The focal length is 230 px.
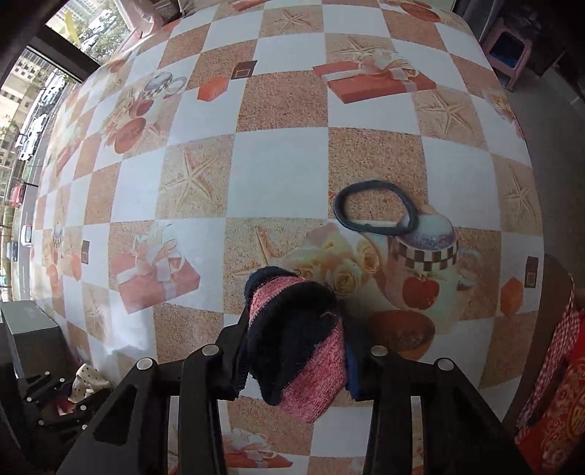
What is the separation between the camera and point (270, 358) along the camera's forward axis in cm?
8.1

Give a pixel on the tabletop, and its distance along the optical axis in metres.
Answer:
(285,161), 0.138 metres

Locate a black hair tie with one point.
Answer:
[377,212]

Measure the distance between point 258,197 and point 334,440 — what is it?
0.187 meters

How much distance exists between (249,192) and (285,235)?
0.037 meters

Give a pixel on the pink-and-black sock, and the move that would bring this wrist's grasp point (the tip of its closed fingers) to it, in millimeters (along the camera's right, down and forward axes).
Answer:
[296, 344], offset (0, 0, -47)

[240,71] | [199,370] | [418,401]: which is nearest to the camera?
[199,370]

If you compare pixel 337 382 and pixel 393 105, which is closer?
pixel 337 382

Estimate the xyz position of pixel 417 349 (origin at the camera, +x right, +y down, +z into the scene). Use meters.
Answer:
(0.080, 0.065, 0.121)

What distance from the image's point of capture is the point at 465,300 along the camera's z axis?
117 millimetres

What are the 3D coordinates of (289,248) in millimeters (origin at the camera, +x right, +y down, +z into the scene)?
(-3, -1, 135)

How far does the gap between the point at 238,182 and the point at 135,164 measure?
0.115 m

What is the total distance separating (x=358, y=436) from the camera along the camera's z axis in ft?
0.400

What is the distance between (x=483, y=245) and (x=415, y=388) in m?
0.115

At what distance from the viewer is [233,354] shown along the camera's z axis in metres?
0.076

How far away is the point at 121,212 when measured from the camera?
0.158 metres

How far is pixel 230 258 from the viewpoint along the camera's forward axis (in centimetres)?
14.1

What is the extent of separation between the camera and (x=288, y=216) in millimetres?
136

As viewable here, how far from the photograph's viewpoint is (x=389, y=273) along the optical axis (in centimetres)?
12.6

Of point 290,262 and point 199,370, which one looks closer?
point 199,370
